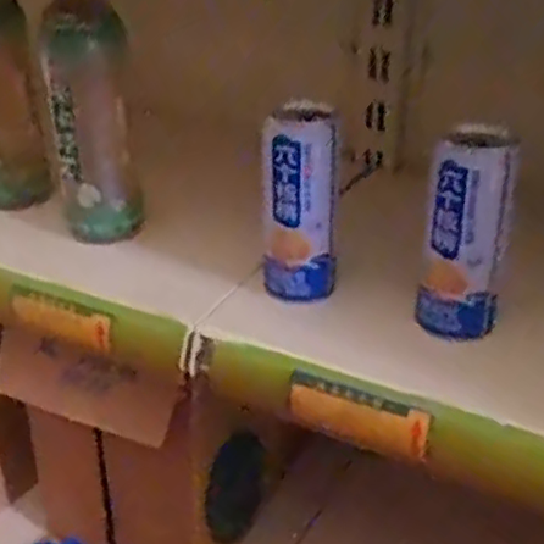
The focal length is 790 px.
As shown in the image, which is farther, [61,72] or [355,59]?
[355,59]

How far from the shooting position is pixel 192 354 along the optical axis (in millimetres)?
541

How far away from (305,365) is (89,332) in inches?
7.04

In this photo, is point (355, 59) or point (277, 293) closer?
point (277, 293)

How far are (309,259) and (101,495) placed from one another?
39.8 cm

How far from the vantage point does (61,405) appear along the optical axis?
27.55 inches

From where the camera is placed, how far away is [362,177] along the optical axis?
0.853 metres

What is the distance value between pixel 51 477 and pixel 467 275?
1.697 ft

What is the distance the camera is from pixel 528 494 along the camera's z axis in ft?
1.545

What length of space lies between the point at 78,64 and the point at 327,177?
0.687 feet

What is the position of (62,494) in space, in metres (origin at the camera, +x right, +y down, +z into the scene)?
(-0.217, 0.230, 0.820)

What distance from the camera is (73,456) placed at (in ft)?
2.571

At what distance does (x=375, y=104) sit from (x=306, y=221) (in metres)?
0.310

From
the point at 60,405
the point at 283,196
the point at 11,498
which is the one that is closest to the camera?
the point at 283,196

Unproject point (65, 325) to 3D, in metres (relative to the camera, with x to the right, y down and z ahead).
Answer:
(-0.154, 0.040, 0.590)

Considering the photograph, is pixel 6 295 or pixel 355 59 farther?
pixel 355 59

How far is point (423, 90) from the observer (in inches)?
28.97

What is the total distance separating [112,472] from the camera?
0.777 meters

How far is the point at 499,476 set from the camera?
1.550 feet

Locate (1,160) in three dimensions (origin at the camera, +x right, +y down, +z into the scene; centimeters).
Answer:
(-23.0, -9.5, 67.4)

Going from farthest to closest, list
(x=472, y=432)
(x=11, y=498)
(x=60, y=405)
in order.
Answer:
1. (x=11, y=498)
2. (x=60, y=405)
3. (x=472, y=432)

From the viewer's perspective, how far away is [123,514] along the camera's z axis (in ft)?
2.613

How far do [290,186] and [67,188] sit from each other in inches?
8.09
